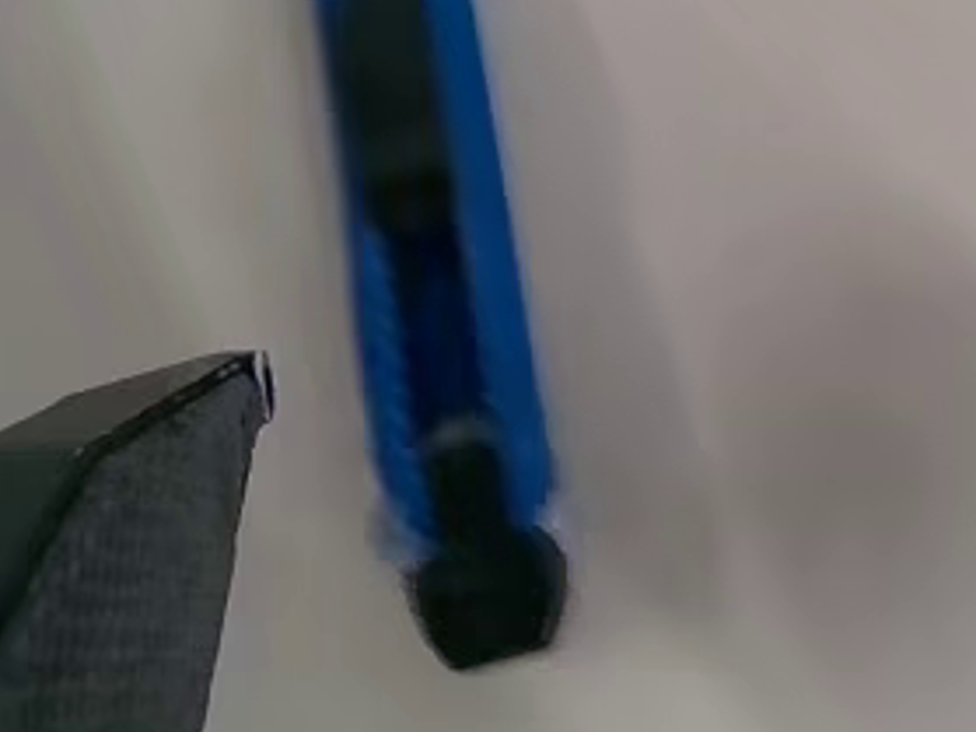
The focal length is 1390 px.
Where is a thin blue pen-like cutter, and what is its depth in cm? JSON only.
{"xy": [456, 411], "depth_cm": 12.1}
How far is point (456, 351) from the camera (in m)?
0.12
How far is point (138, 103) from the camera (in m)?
0.13
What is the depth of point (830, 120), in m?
0.13
